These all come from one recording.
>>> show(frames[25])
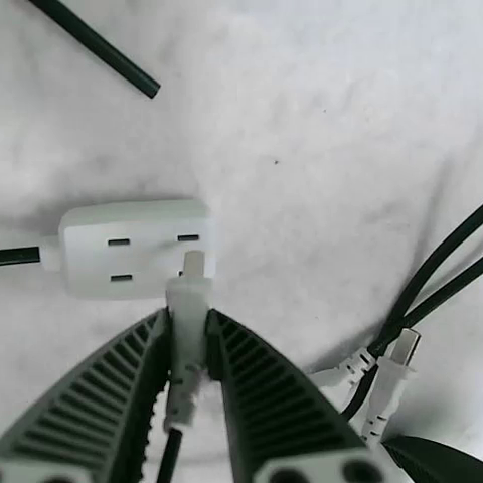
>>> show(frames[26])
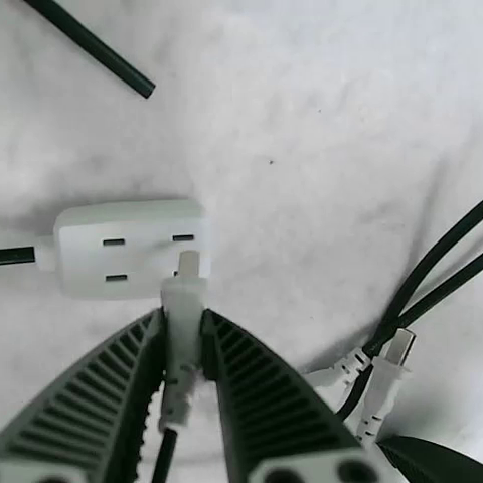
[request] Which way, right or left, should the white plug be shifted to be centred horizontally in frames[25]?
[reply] right
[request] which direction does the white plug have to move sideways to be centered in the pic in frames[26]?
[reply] right
